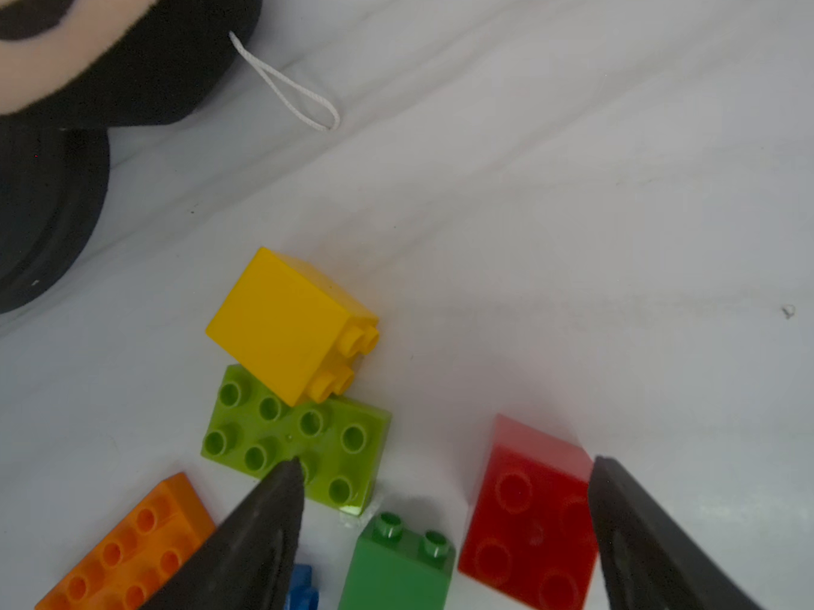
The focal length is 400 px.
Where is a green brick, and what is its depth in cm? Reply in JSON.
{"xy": [395, 571], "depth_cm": 12.4}
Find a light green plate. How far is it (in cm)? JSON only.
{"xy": [296, 441], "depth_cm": 14.1}
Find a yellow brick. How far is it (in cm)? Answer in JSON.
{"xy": [288, 323], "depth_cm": 12.5}
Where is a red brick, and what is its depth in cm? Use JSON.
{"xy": [531, 521], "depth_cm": 10.0}
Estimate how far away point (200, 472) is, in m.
0.154
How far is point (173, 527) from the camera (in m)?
0.142
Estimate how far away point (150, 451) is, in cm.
15.7
